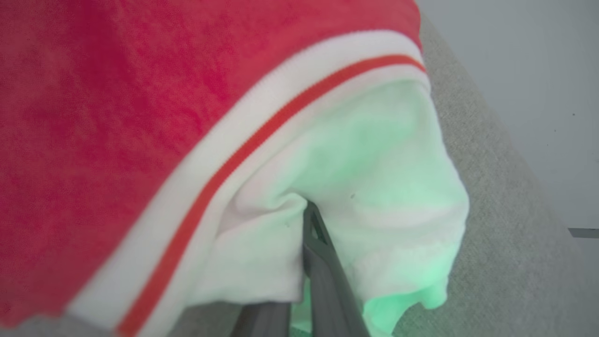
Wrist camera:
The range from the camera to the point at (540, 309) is 13.8 cm.
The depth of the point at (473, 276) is 12.3 cm.
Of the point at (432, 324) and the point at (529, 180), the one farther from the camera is the point at (529, 180).
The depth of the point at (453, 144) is 13.6 cm.
